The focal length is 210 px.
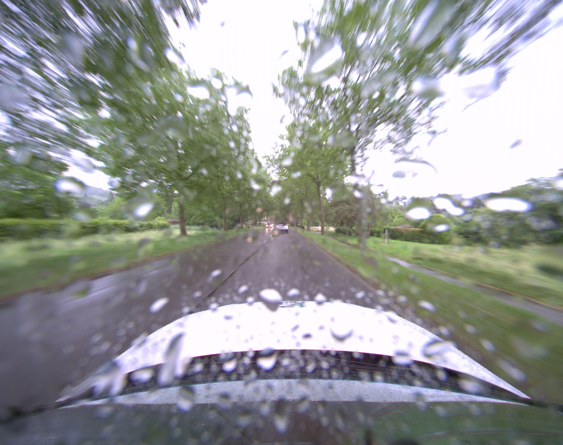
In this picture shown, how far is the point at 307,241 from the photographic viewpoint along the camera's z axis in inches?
687

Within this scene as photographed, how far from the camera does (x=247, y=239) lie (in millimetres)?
18459

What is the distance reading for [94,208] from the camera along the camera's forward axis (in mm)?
79976

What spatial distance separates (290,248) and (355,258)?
5.45 meters

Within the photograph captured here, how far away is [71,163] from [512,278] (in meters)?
21.2

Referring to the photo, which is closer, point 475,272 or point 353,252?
point 353,252

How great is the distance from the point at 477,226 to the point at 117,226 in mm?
48001

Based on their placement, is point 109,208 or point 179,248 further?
point 109,208

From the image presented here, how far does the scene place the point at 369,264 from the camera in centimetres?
704

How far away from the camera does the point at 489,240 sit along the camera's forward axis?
93.5 ft

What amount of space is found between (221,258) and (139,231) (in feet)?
111

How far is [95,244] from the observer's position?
64.0 ft

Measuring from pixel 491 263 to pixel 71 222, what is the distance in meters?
35.6

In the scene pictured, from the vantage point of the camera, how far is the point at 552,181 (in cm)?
2196

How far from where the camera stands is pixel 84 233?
77.6ft

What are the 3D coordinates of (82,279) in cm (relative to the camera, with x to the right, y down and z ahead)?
(-550, 156, 570)

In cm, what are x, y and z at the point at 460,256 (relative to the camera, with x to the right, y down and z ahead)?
(1169, 231, 1407)

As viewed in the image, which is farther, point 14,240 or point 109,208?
point 109,208

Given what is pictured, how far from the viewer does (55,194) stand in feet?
73.6

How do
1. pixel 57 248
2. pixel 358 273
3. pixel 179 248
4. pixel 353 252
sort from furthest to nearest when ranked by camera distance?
pixel 57 248 > pixel 179 248 > pixel 353 252 > pixel 358 273

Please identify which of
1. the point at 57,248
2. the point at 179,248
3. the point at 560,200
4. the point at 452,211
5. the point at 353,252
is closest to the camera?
the point at 353,252

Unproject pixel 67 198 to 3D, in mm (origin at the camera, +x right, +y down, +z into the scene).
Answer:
(-24779, -2566, 23912)

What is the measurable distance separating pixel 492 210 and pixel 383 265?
29960 millimetres
